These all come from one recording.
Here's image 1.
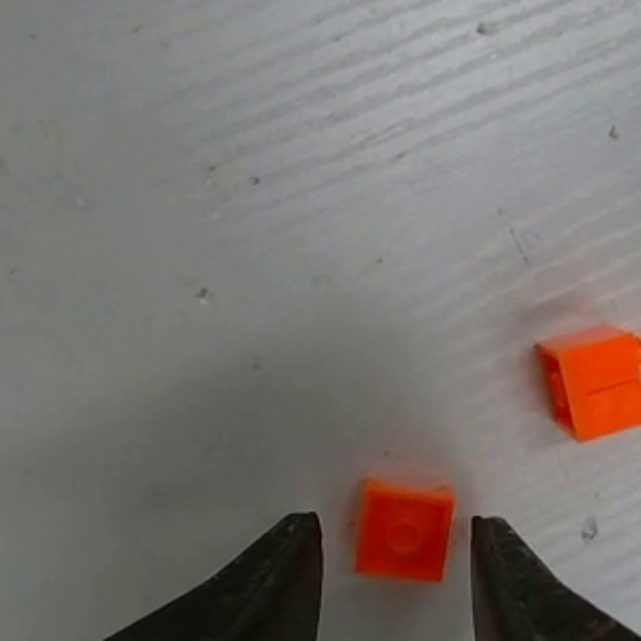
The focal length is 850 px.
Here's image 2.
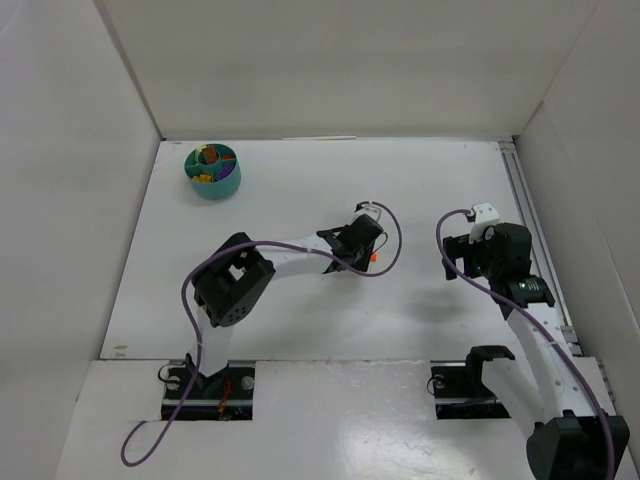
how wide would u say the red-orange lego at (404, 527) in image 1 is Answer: I'd put it at 17 mm.
